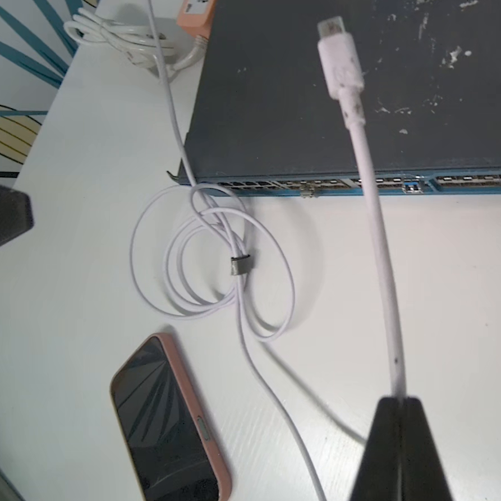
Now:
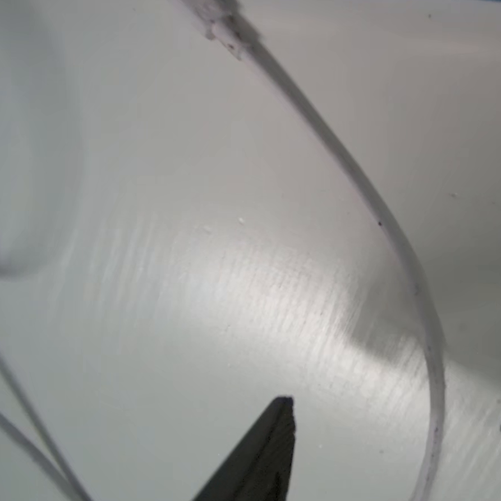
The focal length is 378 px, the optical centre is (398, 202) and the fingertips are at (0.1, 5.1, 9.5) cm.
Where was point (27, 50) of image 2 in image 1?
[306, 232]
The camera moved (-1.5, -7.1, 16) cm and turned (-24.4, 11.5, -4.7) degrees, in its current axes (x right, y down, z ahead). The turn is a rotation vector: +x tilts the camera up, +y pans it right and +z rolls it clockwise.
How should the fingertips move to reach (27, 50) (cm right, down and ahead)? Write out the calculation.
Same point in image 1: (306, 232)
Lens distortion: small
Without the rotation = (306, 232) rotated by (24.4, -11.5, 4.7) degrees = (214, 48)
Shift in x = 214 - 27 = 187 px
Pixels from centre = 214 - 398 = -184 px
Depth = (focal length * move right - pixels from centre * move ahead) / shift = (378 * (-1.5) - (-184) * 16) / 187 = (-567 - (-2944)) / 187 = 2377 / 187 = 12.7 cm
Right of the camera: about -12.5 cm
Down from the camera: about -4.8 cm
From the fingertips = (right, down, depth) - fingertips = (-12.5, -4.8, 12.7) - (0.1, 5.1, 9.5) = (-12.6, -9.9, 3.2) cm
Between the fingers? no
